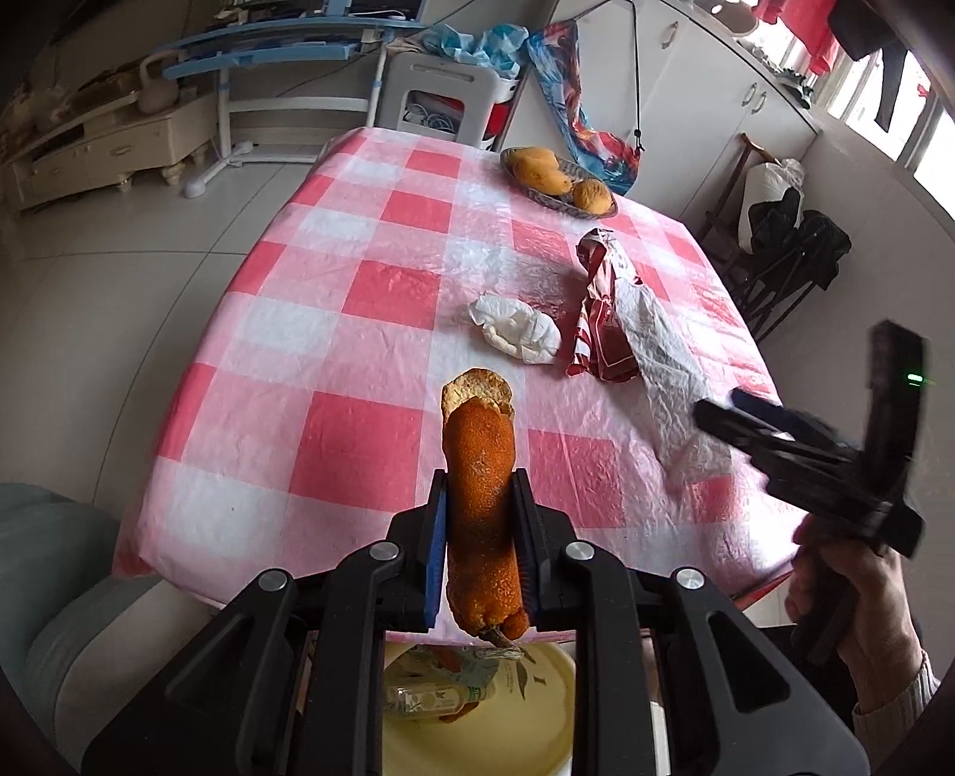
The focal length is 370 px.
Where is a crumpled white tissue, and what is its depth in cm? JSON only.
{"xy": [515, 329], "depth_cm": 22.6}
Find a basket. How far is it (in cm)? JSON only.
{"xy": [558, 202], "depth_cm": 35.2}
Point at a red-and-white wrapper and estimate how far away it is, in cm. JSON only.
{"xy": [603, 311], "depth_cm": 25.8}
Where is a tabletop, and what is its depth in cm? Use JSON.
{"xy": [335, 333], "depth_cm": 20.1}
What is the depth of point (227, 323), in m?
0.180
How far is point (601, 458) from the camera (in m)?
0.207
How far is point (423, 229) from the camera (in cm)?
28.2
